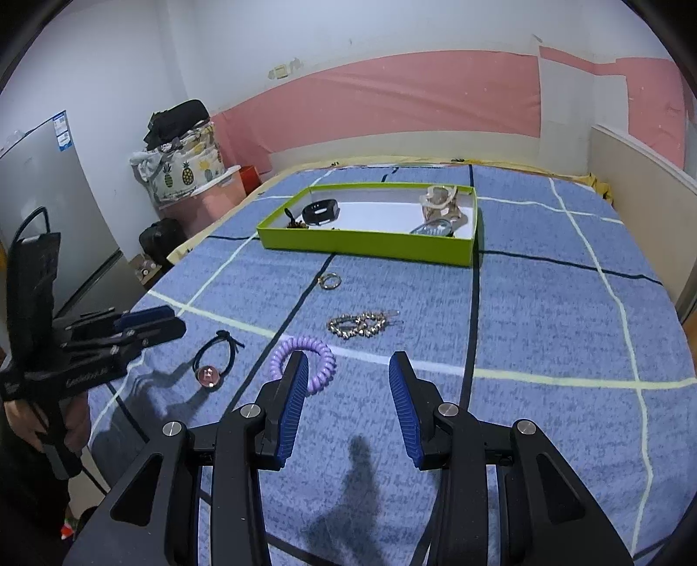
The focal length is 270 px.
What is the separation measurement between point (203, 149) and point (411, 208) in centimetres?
141.7

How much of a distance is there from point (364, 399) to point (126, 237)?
184.8 centimetres

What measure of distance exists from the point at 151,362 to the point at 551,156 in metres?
1.67

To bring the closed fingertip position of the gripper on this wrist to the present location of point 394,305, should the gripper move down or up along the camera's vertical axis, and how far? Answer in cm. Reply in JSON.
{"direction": "up", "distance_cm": 2.5}

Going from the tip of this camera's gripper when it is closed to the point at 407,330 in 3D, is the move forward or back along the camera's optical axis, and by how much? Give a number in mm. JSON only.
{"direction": "forward", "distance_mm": 84}

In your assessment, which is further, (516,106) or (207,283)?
(516,106)

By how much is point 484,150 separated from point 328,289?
138.4 cm

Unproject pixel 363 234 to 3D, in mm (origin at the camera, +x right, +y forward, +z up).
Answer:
(17, 283, 62)

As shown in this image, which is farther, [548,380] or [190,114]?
[190,114]

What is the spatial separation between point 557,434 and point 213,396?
263mm

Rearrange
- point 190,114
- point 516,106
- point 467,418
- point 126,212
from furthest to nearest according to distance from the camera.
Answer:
point 126,212, point 190,114, point 516,106, point 467,418

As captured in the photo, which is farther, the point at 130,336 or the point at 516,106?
the point at 516,106

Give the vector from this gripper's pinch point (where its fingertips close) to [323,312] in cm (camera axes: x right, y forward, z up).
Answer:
(-2.3, 11.8, 1.8)

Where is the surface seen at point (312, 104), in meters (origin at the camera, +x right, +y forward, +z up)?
(-0.208, 1.331, 1.148)

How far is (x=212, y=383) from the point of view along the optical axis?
19.5 cm

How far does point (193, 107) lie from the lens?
3.518ft

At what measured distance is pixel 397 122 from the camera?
4.098ft

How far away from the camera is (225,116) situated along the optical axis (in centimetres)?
156.5

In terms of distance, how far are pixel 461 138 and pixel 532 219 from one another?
3.836 ft

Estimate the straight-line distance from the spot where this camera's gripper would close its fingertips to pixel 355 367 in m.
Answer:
0.07

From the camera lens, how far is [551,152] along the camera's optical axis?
944 millimetres

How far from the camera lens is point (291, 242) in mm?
335

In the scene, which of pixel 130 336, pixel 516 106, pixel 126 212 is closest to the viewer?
pixel 130 336

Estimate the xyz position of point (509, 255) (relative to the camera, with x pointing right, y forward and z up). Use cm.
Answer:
(18.1, 25.9, 4.1)

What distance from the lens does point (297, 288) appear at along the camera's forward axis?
0.28 meters

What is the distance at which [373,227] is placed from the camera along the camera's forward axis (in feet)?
1.15

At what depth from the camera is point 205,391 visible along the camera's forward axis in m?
0.20
